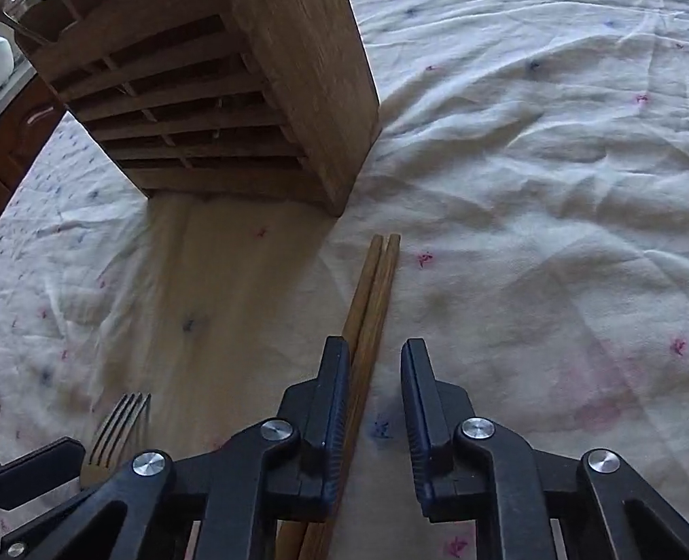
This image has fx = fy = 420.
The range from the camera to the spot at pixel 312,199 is seventeen centimetres.
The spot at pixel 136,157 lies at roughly twenty centimetres from the camera.
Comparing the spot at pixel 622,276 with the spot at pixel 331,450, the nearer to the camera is the spot at pixel 331,450.
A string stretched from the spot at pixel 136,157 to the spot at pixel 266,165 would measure nine centimetres.
